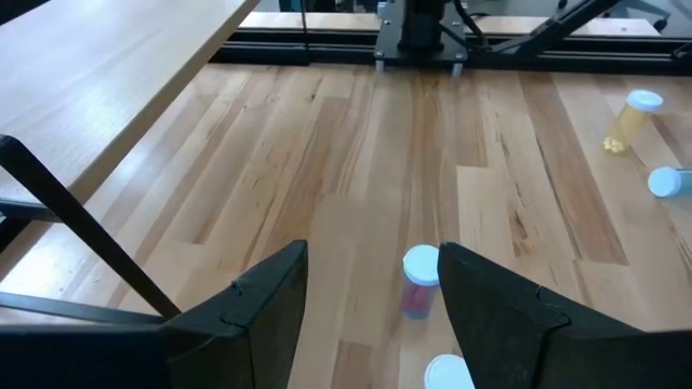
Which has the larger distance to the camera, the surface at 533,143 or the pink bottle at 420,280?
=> surface at 533,143
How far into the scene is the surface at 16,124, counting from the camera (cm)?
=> 19.1
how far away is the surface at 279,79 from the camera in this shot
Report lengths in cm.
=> 49.5
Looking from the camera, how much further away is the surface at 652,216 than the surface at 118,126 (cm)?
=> 12.0
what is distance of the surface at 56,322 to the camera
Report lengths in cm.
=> 26.7
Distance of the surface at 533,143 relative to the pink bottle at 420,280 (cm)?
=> 25.1
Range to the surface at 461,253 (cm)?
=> 9.6
